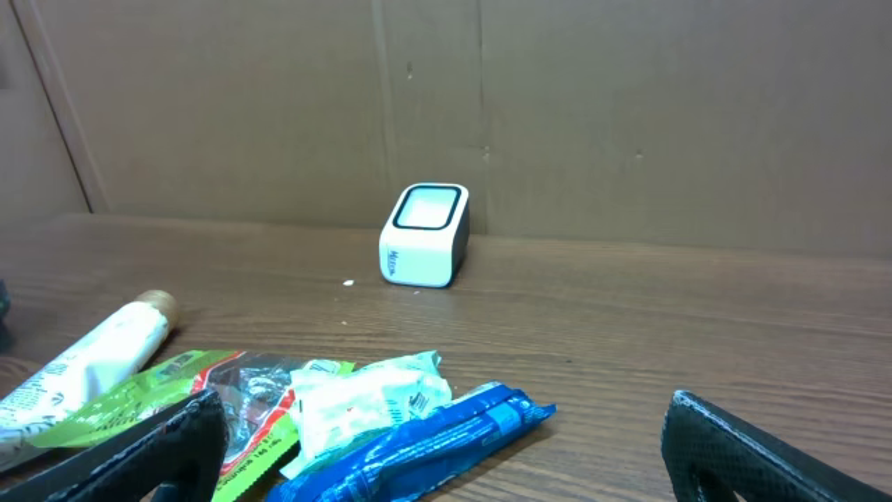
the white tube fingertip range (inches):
16.6
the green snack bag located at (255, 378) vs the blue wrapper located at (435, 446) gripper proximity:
blue wrapper
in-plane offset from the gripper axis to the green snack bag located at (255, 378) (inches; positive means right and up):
(-5.8, -6.6)
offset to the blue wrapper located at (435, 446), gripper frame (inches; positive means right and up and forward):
(-0.2, -6.0, 5.1)
